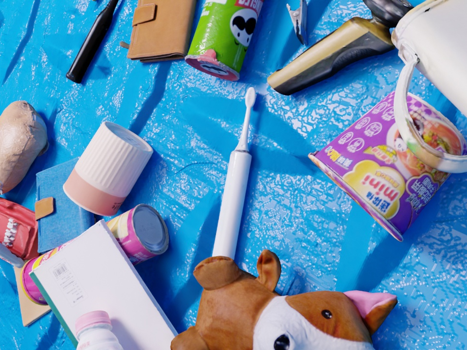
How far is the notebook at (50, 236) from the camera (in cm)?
70.7
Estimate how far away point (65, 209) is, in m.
0.660
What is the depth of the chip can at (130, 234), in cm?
60.1
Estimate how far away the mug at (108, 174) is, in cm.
62.9
